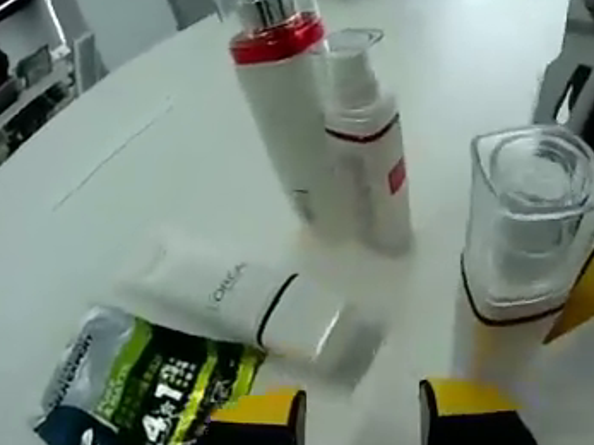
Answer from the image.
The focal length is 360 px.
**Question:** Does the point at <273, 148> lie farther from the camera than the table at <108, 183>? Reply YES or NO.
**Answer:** NO.

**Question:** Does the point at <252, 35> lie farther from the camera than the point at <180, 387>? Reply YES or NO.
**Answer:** NO.

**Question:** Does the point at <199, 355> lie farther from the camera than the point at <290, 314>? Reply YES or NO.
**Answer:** YES.

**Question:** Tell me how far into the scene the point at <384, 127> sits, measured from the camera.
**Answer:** ~15.0cm.

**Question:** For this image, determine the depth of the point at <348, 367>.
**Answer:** ~16.9cm.

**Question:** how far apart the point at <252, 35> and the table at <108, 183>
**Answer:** ~31.2cm.

